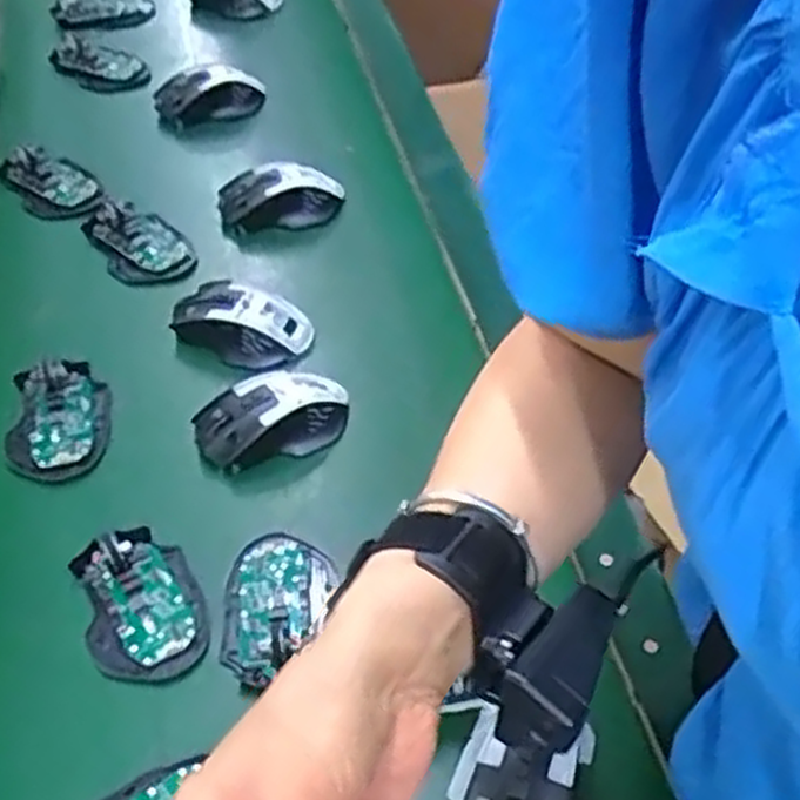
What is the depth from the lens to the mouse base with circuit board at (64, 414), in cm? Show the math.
Edge pixels: (57, 360), (57, 484)
Actual size across the line of sight ≈ 9.3 cm
Apparent size = 484 − 360 = 124 px
Focal length ≈ 940 px
Distance from the camera = focal length × actual size ÷ apparent size = 940 × 9.3 ÷ 124 = 70.5 cm
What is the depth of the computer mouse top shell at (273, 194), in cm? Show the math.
Edge pixels: (217, 203), (345, 192)
Actual size across the line of sight ≈ 11.8 cm
Apparent size = √((345 − 217)² + (203 − 192)²) = 128 px
Distance from the camera = focal length × actual size ÷ apparent size = 940 × 11.8 ÷ 128 = 86.7 cm
